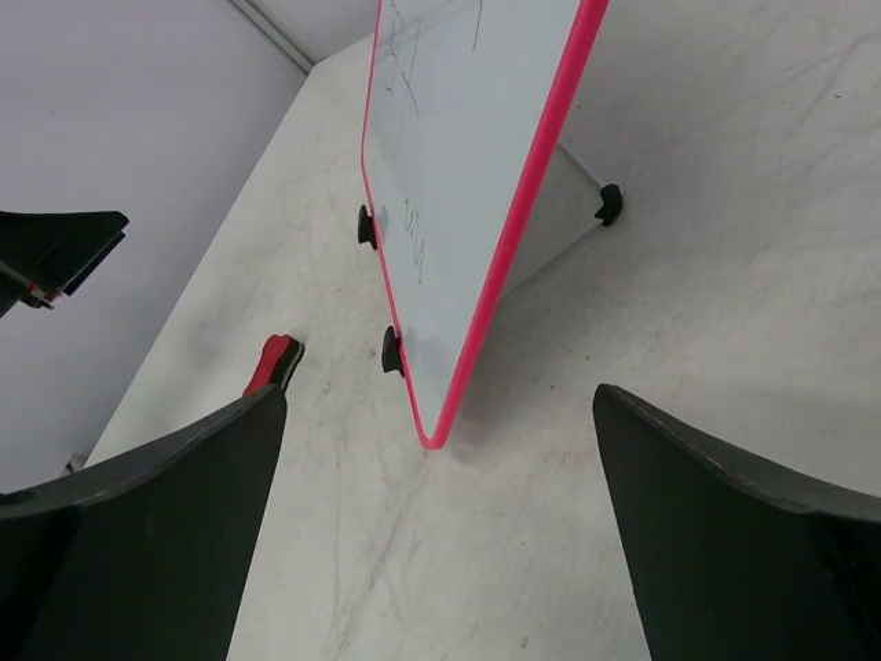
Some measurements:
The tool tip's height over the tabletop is 5.0 inches.
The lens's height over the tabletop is 9.0 inches.
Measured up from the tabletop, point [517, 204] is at 4.7 inches.
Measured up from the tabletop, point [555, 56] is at 5.8 inches.
